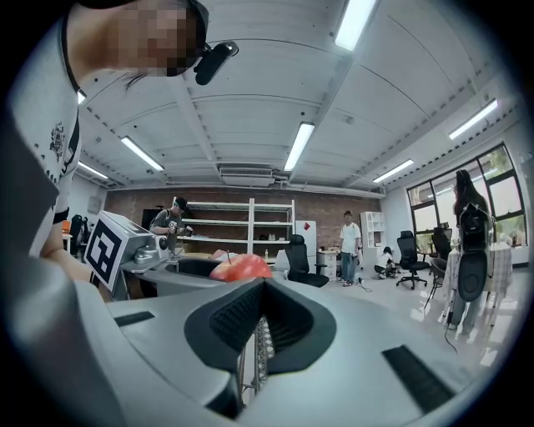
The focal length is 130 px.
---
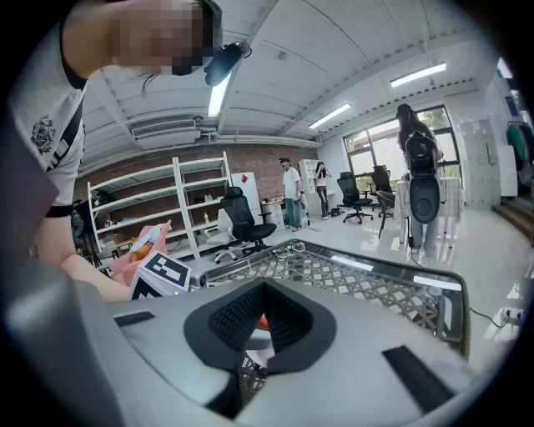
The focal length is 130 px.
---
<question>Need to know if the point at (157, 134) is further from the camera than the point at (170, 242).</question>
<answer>no</answer>
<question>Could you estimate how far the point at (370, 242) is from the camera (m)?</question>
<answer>1.40</answer>
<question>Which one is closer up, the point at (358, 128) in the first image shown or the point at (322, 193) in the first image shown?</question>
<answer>point at (358, 128) in the first image shown</answer>
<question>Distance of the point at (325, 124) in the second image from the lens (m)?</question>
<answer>3.07</answer>
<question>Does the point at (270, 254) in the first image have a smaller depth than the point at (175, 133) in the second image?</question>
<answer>no</answer>
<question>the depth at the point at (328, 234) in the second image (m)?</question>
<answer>1.99</answer>
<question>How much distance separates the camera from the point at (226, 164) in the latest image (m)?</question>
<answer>2.22</answer>
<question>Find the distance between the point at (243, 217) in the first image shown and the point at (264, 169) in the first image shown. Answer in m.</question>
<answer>1.31</answer>
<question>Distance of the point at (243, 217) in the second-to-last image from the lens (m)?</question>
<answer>3.14</answer>
